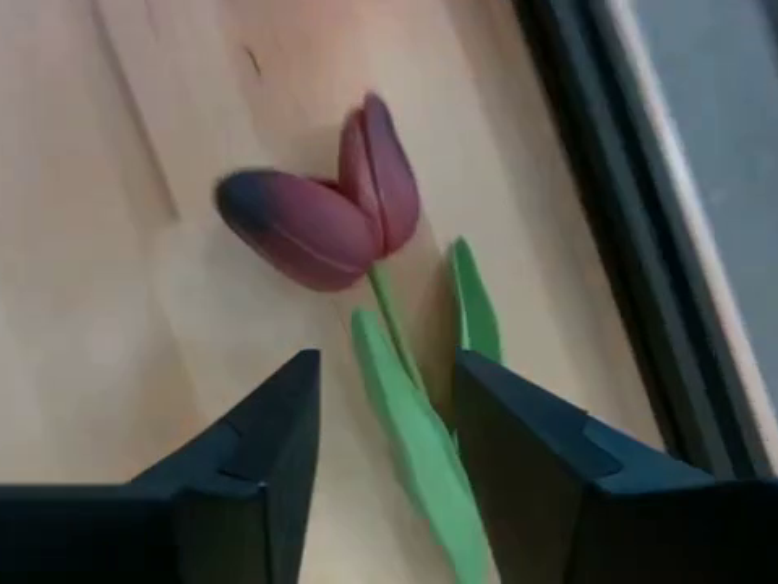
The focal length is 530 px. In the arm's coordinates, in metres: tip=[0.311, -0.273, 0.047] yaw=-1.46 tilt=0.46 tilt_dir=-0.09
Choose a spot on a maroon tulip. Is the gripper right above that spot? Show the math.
Maroon tulip: at (321, 226)
Where the gripper would land: (365, 360)
Error right in the image ≈ -0.016 m
Error up in the image ≈ 0.036 m
Image right, in the arm's axes = (cos(yaw), sin(yaw)) = (cos(-1.46), sin(-1.46)) = (0.111, -0.994)
Image up, in the arm's axes = (-sin(yaw), cos(yaw)) = (0.994, 0.111)
Move = error right × image right + error up × image up = -0.016 × (0.111, -0.994) + 0.036 × (0.994, 0.111) = (0.034, 0.020) m
Target = tip + move = (0.311, -0.273) + (0.034, 0.020) = (0.345, -0.253) m
Distance to move = √(0.034² + 0.020²) = 0.039 m
Lined up (within 0.02 m)? 0.039 ≥ 0.02, so no
